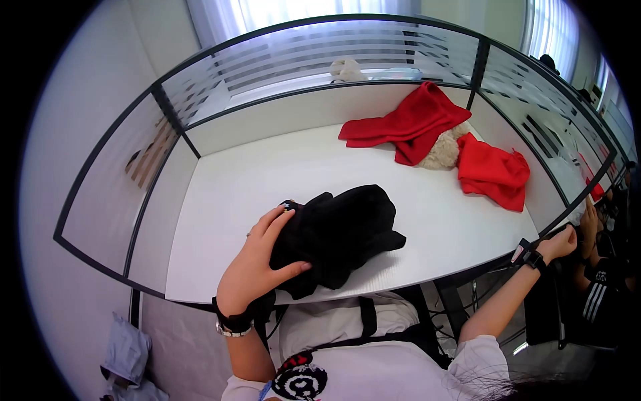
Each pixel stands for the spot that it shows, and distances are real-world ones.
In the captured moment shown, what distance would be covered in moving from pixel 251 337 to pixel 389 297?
31.2 cm

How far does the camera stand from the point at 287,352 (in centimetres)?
36.6

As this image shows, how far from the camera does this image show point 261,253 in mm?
274

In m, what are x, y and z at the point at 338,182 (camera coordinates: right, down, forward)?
(0.016, -0.078, 0.495)

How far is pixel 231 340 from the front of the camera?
0.26m

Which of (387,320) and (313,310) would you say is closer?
(387,320)

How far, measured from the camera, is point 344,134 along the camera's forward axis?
55.7 cm

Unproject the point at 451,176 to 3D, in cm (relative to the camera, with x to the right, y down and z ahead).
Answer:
(31.3, -10.1, 46.6)

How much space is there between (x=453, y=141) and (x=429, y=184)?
0.416ft

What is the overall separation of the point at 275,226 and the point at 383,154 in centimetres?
34.8

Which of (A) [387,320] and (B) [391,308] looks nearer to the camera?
(A) [387,320]

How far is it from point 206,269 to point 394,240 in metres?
0.44

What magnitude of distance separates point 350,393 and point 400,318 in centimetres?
22.4

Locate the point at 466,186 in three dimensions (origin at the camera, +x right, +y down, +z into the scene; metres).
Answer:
(0.328, -0.069, 0.422)

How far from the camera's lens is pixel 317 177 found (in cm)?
51.0

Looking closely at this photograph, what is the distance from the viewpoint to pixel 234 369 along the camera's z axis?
265mm

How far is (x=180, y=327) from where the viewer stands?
3.098 ft

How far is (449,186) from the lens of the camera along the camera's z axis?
1.473ft

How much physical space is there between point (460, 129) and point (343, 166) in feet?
1.11

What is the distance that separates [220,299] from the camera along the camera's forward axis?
0.24 meters
